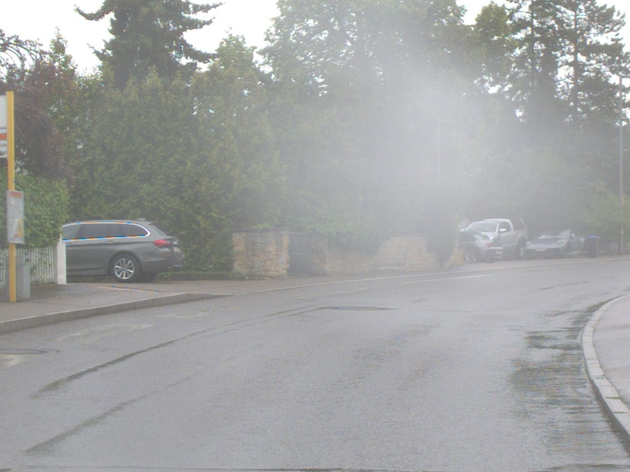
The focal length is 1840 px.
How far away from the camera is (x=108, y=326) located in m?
25.1

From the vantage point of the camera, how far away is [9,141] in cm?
2946

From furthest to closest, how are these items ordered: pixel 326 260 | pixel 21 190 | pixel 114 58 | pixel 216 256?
pixel 114 58, pixel 326 260, pixel 216 256, pixel 21 190

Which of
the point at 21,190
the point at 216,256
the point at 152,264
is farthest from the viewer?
the point at 216,256

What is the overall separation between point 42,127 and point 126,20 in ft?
70.9

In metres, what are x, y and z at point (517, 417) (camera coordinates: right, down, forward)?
(1.63, 1.46, 14.85)

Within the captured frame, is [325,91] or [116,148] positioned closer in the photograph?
[116,148]

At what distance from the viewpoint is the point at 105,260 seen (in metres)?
41.9

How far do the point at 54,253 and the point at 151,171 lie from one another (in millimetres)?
13417

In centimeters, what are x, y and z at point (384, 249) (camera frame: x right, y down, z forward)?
(205, 40, 5459)

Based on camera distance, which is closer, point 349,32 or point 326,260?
point 326,260

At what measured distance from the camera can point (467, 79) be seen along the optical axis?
53122mm

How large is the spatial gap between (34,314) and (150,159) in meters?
23.7

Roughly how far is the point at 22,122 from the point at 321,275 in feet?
63.6

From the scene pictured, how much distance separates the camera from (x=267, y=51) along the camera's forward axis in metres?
57.2

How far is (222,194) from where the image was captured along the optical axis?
4771 cm

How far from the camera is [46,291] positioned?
3001 cm

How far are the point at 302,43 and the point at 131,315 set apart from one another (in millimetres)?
29146

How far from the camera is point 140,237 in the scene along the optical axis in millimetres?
41899

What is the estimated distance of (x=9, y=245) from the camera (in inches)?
1282

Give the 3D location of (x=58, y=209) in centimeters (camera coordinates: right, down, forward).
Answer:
(-478, -50, 3406)

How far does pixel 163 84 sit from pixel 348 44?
7966 mm

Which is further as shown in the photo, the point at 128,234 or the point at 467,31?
the point at 467,31
